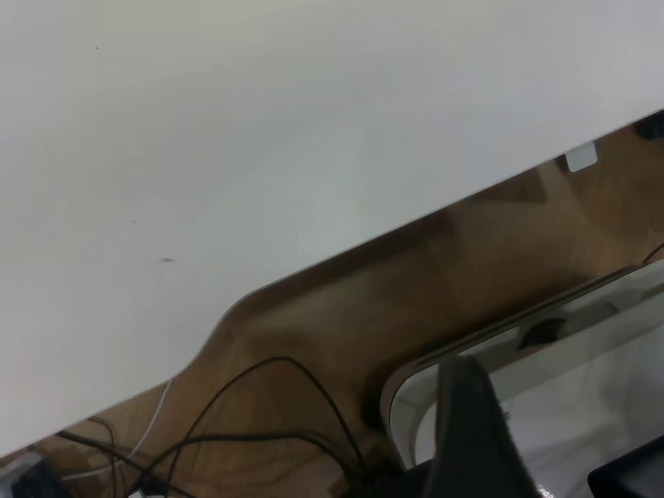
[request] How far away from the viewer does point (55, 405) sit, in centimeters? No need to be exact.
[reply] 31 cm
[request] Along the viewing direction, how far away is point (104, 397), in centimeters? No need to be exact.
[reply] 32 cm
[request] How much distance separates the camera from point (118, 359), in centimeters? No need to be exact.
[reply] 32 cm
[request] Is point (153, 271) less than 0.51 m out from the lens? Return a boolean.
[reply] True
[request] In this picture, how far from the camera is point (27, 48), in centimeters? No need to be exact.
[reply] 34 cm
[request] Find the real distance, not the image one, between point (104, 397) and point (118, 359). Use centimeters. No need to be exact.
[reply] 2 cm
